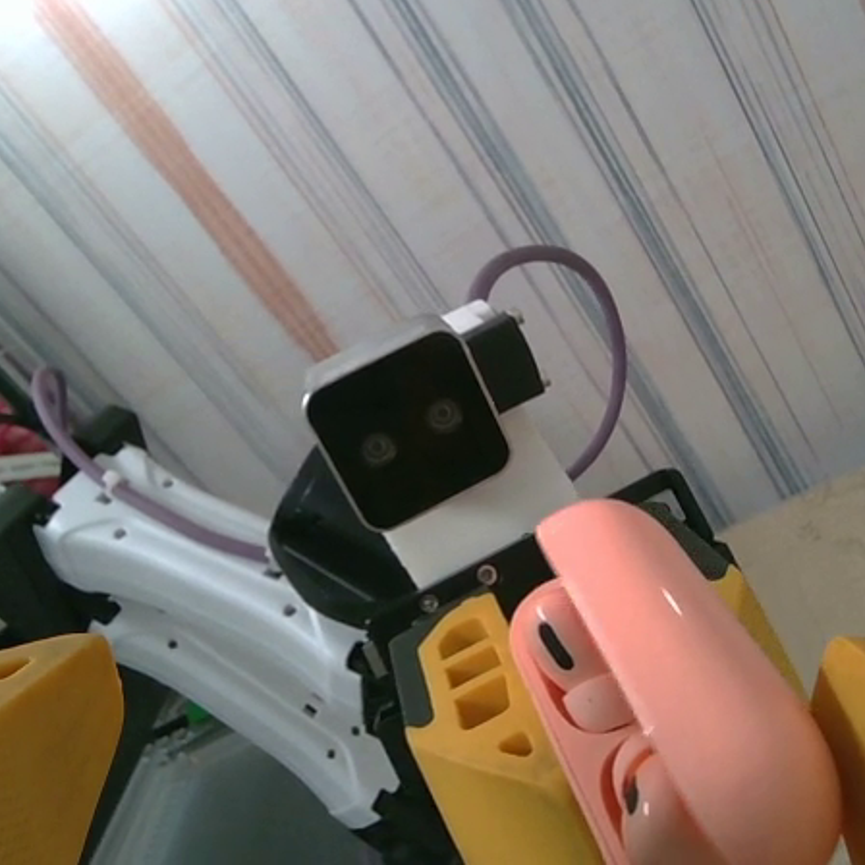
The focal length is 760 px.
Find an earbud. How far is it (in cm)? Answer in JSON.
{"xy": [568, 657], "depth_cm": 11.4}
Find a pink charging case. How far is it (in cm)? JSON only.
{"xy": [740, 748], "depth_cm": 8.0}
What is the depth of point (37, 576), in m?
0.369
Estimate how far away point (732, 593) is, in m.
0.137
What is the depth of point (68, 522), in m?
0.358
